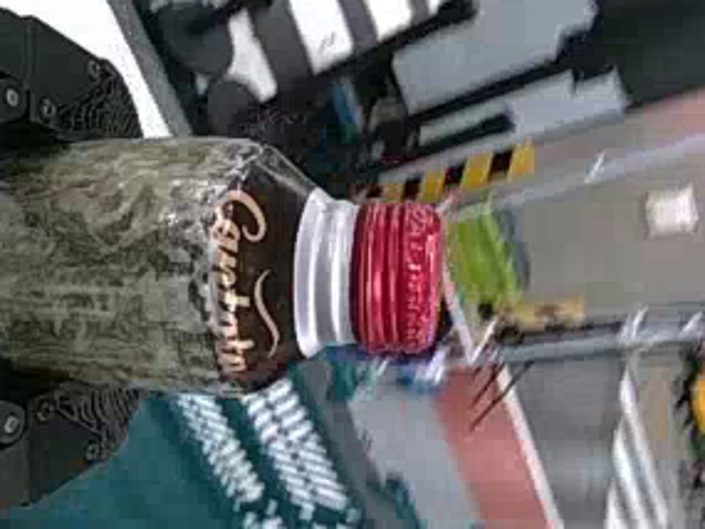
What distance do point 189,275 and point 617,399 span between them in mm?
3270

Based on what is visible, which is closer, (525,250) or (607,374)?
(525,250)

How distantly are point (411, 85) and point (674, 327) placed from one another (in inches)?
49.70

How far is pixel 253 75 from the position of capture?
2070 millimetres

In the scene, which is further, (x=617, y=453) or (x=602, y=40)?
(x=617, y=453)

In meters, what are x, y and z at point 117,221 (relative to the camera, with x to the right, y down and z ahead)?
(-0.054, -0.010, 0.121)

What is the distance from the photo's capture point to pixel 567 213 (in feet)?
6.533

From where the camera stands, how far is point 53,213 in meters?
0.127

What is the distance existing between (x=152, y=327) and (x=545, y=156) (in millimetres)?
2007

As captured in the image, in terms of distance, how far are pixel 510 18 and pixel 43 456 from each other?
6.687 ft

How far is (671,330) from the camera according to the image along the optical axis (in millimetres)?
1709

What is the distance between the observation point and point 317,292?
129 millimetres

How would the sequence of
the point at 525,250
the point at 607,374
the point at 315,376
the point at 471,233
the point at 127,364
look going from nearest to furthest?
the point at 127,364 < the point at 315,376 < the point at 471,233 < the point at 525,250 < the point at 607,374

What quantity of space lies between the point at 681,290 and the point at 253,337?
7.029 ft

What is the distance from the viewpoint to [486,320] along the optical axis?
206.9cm

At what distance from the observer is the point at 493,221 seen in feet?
5.962

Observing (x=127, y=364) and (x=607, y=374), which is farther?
(x=607, y=374)

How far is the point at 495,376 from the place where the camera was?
2.876m

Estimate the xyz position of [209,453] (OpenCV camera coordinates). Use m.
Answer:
(-0.146, 0.192, 0.539)

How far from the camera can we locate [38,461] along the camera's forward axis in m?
0.129

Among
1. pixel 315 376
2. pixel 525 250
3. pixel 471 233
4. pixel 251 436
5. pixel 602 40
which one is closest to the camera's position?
pixel 315 376

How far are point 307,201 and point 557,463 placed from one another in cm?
353.1

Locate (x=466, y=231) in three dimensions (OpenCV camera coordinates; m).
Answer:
(0.389, -0.115, 1.855)
